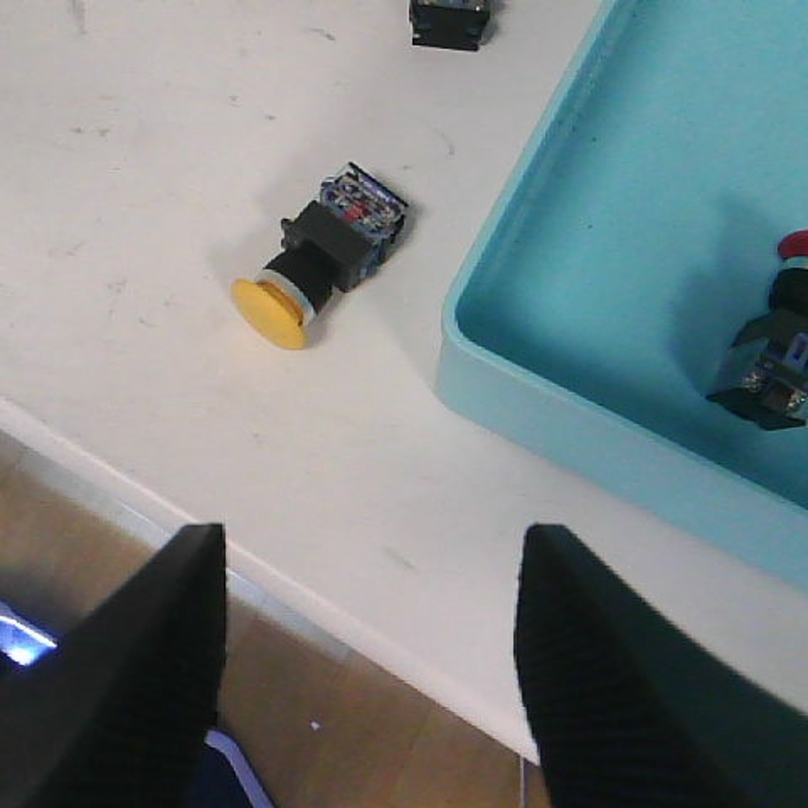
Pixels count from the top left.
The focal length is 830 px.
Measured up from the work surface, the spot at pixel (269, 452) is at 0 inches.
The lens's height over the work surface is 14 inches.
